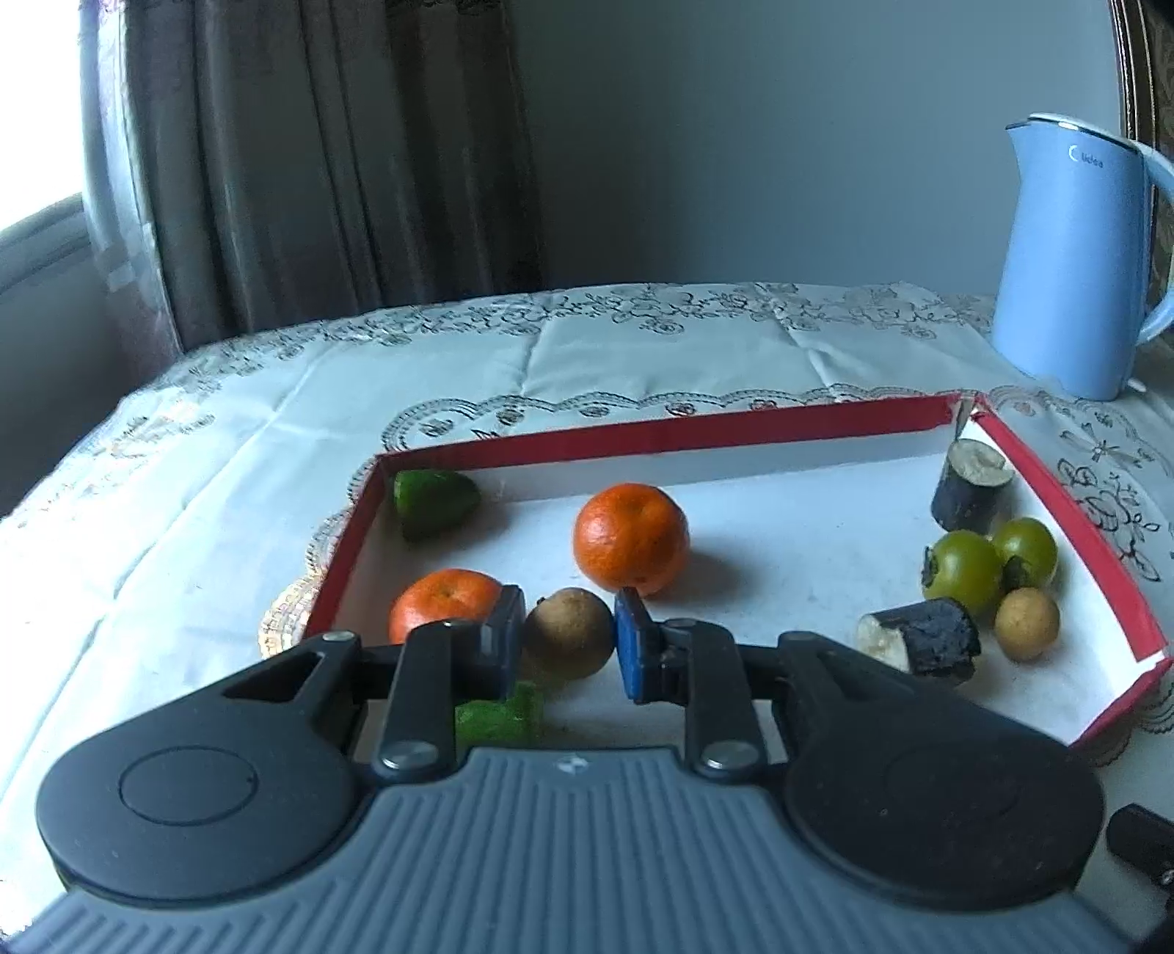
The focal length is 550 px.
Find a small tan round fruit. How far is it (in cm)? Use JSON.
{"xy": [569, 634], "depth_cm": 12.4}
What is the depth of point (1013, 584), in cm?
15.9
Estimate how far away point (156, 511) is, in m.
0.286
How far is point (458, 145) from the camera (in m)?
0.962
